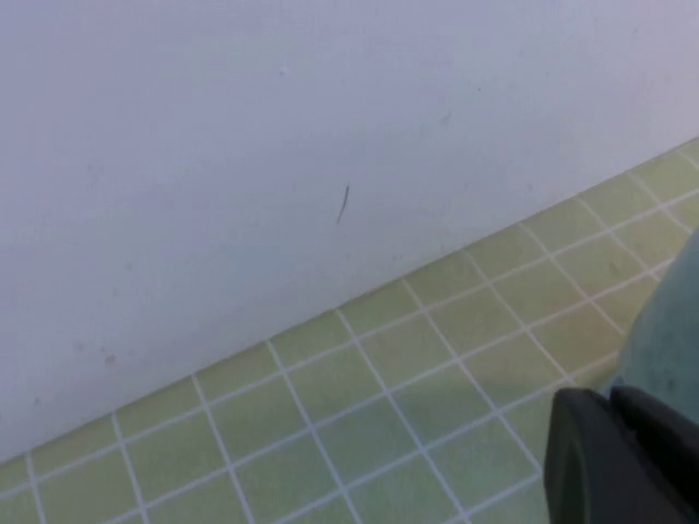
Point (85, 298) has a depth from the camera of 35.1cm.
